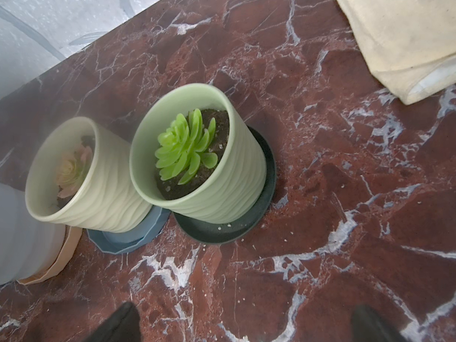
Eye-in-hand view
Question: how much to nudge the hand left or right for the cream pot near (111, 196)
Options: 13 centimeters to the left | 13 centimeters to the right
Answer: 13 centimeters to the left

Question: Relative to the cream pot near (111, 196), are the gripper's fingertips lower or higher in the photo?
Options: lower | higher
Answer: lower

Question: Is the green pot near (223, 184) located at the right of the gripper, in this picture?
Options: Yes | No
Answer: No

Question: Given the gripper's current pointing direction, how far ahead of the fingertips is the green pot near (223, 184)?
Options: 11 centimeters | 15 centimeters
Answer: 11 centimeters

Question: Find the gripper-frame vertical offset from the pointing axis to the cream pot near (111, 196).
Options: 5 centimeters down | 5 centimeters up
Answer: 5 centimeters down

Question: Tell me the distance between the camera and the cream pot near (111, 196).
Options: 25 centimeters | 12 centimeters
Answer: 25 centimeters

